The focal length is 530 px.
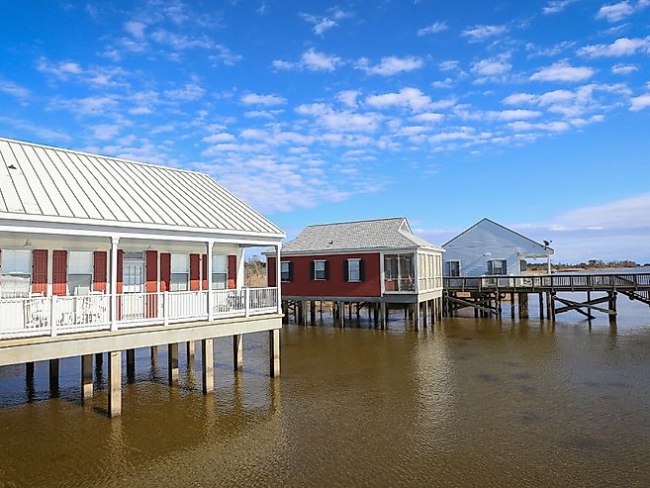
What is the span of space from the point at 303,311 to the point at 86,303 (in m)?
21.3

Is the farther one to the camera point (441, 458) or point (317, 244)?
point (317, 244)

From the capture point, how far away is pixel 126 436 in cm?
1234

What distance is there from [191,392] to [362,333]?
49.6 ft

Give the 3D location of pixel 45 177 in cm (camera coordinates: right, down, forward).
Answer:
(-782, -185, 1461)

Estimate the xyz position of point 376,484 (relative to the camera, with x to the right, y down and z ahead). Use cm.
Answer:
(94, 441, 972)

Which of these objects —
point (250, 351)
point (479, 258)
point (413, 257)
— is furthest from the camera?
point (479, 258)

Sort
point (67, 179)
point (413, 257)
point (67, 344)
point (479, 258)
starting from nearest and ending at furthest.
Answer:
1. point (67, 344)
2. point (67, 179)
3. point (413, 257)
4. point (479, 258)

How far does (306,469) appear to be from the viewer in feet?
34.2

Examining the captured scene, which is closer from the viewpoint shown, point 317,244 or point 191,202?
point 191,202

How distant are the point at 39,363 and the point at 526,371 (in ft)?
62.8

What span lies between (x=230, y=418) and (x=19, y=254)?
740 cm

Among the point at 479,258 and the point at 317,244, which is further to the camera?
the point at 479,258

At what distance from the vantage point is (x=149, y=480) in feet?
32.6

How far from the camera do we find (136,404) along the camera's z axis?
15.1 metres

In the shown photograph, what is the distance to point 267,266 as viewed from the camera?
116 ft

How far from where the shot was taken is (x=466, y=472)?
10199 mm

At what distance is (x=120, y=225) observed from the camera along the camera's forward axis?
13.7 meters

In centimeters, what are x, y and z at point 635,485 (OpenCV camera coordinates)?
(557, 433, 960)

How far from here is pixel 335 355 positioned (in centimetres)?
2292

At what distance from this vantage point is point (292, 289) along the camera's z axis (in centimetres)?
3428

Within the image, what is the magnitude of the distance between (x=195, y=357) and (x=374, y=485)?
1482 centimetres

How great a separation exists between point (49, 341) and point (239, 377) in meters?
7.64
